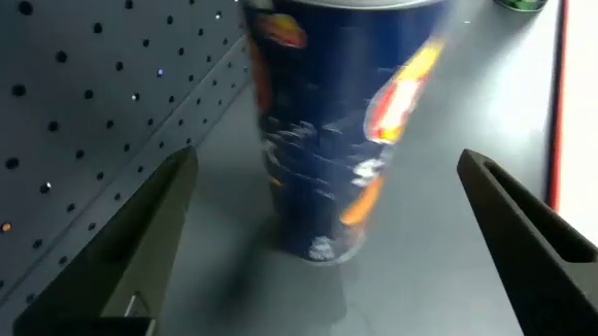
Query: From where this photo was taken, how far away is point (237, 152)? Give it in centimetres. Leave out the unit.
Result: 30.7
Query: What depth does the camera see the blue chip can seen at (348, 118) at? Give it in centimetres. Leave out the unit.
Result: 11.4
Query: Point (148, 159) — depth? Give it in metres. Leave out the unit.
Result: 0.259
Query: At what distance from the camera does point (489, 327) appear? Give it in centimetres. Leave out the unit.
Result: 21.6
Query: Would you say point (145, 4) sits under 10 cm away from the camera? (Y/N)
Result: N.
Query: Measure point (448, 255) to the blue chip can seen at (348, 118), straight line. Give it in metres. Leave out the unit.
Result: 0.180
